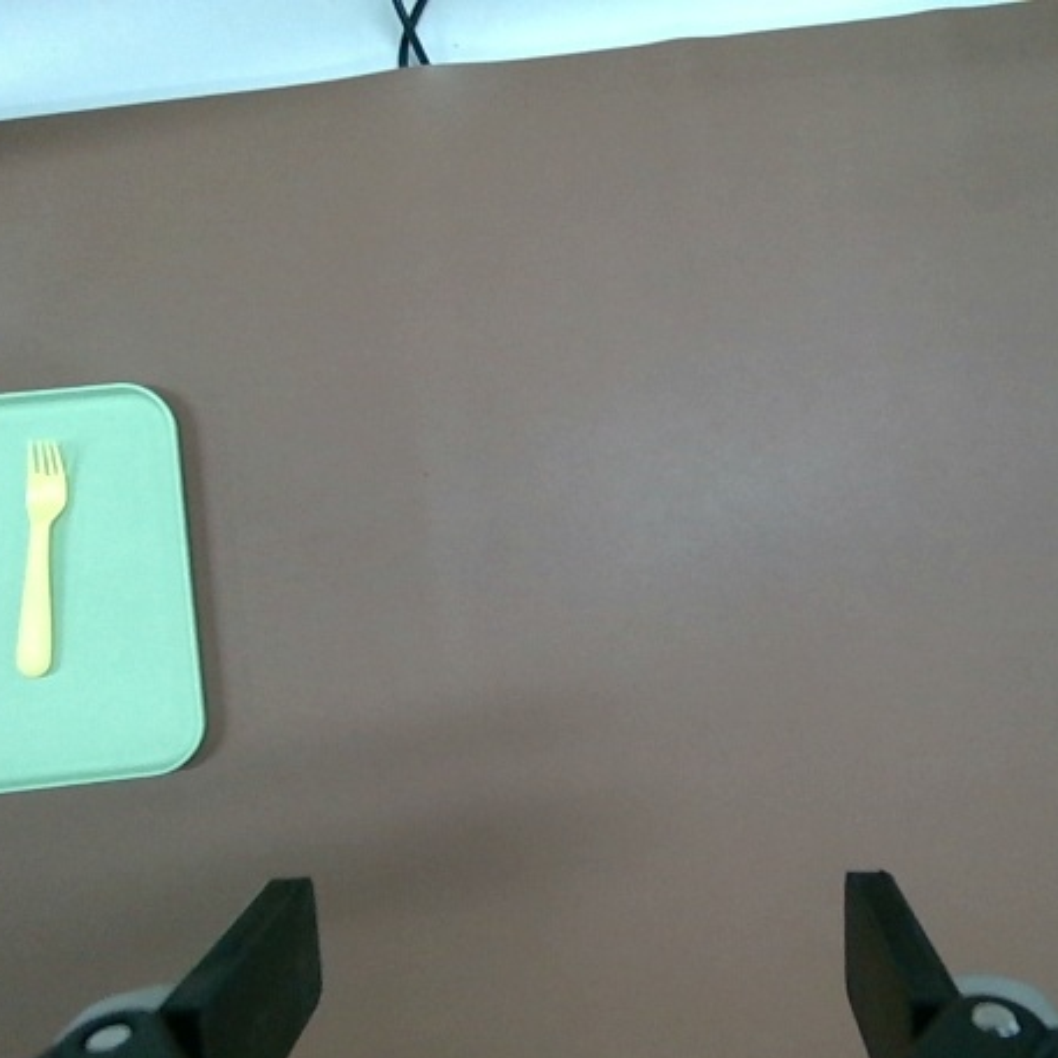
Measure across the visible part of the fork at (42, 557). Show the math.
Physical size: about 15.8 cm
Opposite edges: (35, 676), (49, 443)
Size in pixels = sqrt((49 - 35)^2 + (676 - 443)^2) = 233 px
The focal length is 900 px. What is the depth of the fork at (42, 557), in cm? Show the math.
Depth = focal length * physical size / size in pixels = 900 * 15.8 / 233 = 61.0 cm
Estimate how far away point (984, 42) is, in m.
0.66
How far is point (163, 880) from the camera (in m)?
0.60
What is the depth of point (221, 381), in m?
0.62
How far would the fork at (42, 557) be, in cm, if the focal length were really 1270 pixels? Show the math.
Depth = focal length * physical size / size in pixels = 1270 * 15.8 / 233 = 86.1 cm
